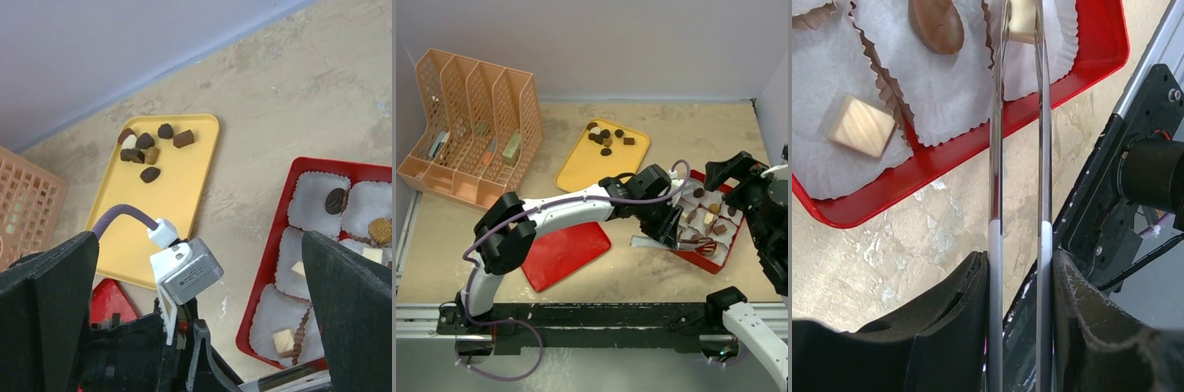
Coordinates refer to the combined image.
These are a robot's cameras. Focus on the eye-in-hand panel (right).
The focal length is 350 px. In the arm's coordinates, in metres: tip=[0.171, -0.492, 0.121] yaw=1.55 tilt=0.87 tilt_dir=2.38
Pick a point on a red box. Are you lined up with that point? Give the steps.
Red box: pixel (958, 156)
Where the gripper would land, going straight down: (924, 207)
Error right in the image ≈ -0.003 m
Error up in the image ≈ 0.039 m
Image right, in the arm's axes = (cos(yaw), sin(yaw)) = (cos(1.55), sin(1.55)) = (0.021, 1.000)
Image up, in the arm's axes = (-sin(yaw), cos(yaw)) = (-1.000, 0.021)
Move = error right × image right + error up × image up = -0.003 × (0.021, 1.000) + 0.039 × (-1.000, 0.021) = (-0.039, -0.002) m
New position = tip + move = (0.171, -0.492) + (-0.039, -0.002) = (0.132, -0.494) m
Length of the move = √((-0.039)² + (-0.002)²) = 0.039 m
Lined up (within 0.02 m)? 0.039 ≥ 0.02, so no
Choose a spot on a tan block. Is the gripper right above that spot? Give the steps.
Tan block: pixel (859, 126)
Where the gripper would land, going straight down: (924, 207)
Error right in the image ≈ -0.039 m
Error up in the image ≈ 0.053 m
Image right, in the arm's axes = (cos(yaw), sin(yaw)) = (cos(1.55), sin(1.55)) = (0.021, 1.000)
Image up, in the arm's axes = (-sin(yaw), cos(yaw)) = (-1.000, 0.021)
Move = error right × image right + error up × image up = -0.039 × (0.021, 1.000) + 0.053 × (-1.000, 0.021) = (-0.054, -0.038) m
New position = tip + move = (0.171, -0.492) + (-0.054, -0.038) = (0.117, -0.530) m
Length of the move = √((-0.054)² + (-0.038)²) = 0.066 m
Lined up (within 0.02 m)? 0.066 ≥ 0.02, so no
